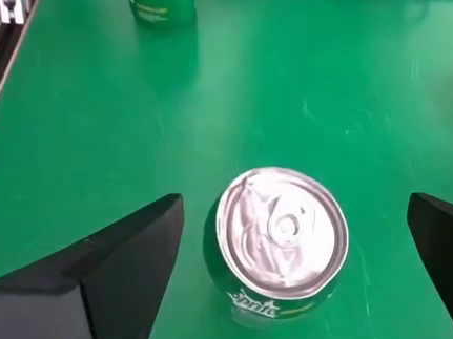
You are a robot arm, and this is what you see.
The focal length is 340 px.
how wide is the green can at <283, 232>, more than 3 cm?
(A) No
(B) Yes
B
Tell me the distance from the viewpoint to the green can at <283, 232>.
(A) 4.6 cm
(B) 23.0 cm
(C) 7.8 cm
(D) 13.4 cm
D
